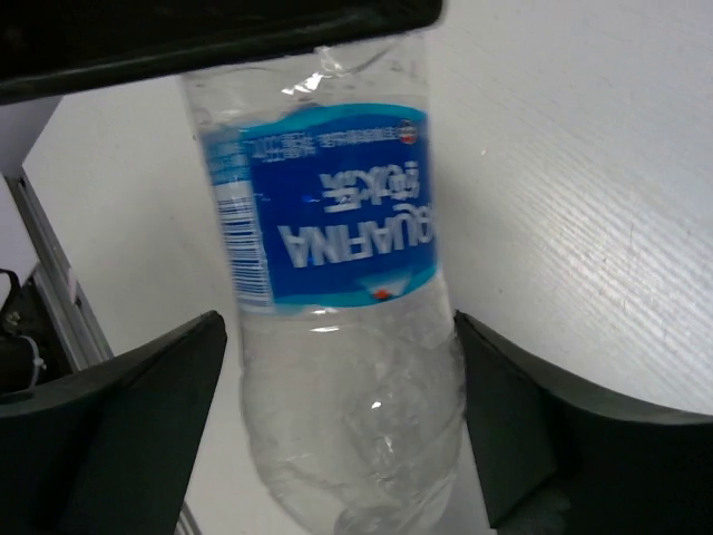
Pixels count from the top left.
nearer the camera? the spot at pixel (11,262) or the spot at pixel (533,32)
The spot at pixel (533,32)
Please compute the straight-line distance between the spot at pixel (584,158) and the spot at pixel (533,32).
Approx. 93 millimetres
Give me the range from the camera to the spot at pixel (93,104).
Approx. 510 millimetres
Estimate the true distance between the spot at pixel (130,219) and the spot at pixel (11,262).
Approx. 219 millimetres
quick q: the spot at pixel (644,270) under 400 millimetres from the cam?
Yes
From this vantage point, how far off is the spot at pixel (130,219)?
Approx. 442 millimetres
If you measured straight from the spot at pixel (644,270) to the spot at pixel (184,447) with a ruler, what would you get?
Approx. 234 millimetres
